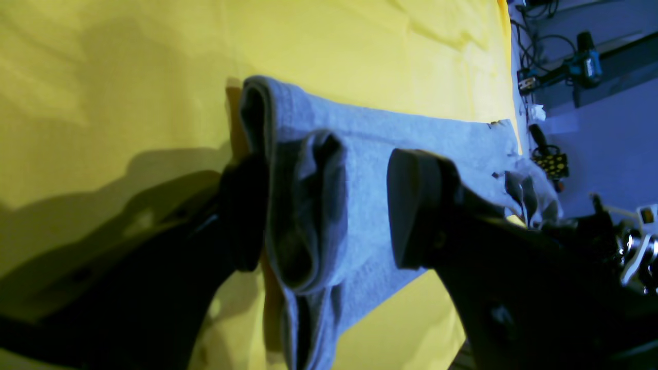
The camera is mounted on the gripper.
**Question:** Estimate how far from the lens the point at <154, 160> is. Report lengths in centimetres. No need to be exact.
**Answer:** 12 cm

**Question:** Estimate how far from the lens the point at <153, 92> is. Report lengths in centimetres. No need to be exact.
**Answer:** 12 cm

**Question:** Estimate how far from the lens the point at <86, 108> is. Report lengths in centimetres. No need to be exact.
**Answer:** 10 cm

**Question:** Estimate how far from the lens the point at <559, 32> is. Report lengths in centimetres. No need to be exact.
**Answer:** 147 cm

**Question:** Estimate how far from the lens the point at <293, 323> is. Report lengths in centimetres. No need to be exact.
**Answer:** 14 cm

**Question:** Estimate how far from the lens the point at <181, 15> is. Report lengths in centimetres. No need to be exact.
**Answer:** 13 cm

